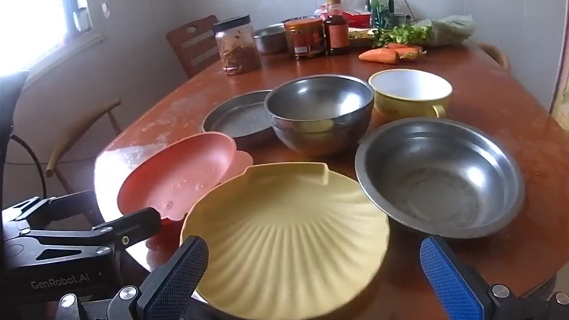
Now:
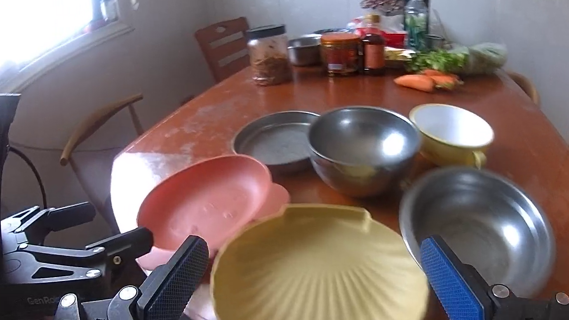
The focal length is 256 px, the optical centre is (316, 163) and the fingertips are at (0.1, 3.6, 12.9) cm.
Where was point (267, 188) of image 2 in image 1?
[233, 157]
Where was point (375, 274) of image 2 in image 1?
[337, 223]
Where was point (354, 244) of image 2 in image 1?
[315, 197]
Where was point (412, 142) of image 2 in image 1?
[366, 99]
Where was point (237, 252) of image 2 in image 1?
[203, 213]
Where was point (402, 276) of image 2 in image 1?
[362, 221]
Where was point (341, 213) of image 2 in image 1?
[301, 169]
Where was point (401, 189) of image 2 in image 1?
[359, 142]
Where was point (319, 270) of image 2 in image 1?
[283, 223]
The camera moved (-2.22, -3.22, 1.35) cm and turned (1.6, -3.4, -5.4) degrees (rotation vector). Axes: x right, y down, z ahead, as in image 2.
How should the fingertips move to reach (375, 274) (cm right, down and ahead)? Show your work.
In image 1: (337, 223)
Lens distortion: too large to triangulate
Estimated depth ≈ 18.3 cm
Right of the camera ≈ 4.6 cm
Down from the camera ≈ 8.7 cm
From the fingertips = (right, down, depth) − fingertips = (4.6, 8.7, 18.3) − (0.1, 3.6, 12.9) = (4.5, 5.1, 5.4) cm
Between the fingers? no
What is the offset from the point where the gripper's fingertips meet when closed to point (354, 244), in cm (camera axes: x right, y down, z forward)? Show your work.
In image 1: (315, 197)
Lens distortion: too large to triangulate
Estimated depth ≈ 20.7 cm
Right of the camera ≈ 3.2 cm
Down from the camera ≈ 6.8 cm
From the fingertips = (right, down, depth) − fingertips = (3.2, 6.8, 20.7) − (0.1, 3.6, 12.9) = (3.1, 3.2, 7.8) cm
Between the fingers? no
